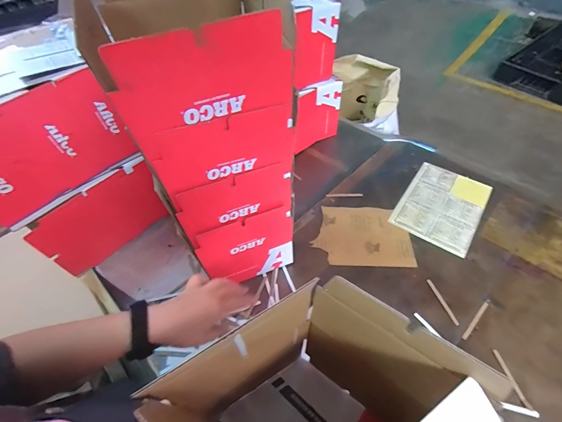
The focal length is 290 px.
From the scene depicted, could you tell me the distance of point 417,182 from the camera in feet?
2.565

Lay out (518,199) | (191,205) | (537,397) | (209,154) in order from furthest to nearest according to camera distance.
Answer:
(518,199) → (537,397) → (191,205) → (209,154)

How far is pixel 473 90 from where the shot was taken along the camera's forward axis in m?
2.140

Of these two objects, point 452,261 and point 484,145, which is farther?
point 484,145

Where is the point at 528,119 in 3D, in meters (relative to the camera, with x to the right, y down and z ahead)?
(1.792, -0.660, 2.100)

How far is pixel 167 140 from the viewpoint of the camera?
0.314 metres

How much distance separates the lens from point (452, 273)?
0.615 m

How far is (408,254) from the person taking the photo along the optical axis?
0.646m

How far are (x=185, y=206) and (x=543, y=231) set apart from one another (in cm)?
77.9

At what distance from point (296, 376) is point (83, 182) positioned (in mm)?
542

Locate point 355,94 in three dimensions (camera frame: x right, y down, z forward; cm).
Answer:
(37.8, -59.0, 147.0)

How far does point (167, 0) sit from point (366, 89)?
1.270 m

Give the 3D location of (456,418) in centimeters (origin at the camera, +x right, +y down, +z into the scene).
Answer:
(13.1, 15.6, 21.7)

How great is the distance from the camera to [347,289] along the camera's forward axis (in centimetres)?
25.8

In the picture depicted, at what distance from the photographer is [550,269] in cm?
61.4

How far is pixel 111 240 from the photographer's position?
0.670 m

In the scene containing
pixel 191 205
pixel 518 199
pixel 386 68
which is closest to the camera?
pixel 191 205

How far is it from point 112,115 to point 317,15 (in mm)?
489

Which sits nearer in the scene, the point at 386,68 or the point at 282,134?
the point at 282,134

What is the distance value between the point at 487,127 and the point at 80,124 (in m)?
2.645

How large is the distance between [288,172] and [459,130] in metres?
2.407

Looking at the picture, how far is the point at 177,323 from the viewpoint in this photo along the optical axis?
38.9 centimetres

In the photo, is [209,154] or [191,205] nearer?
[209,154]
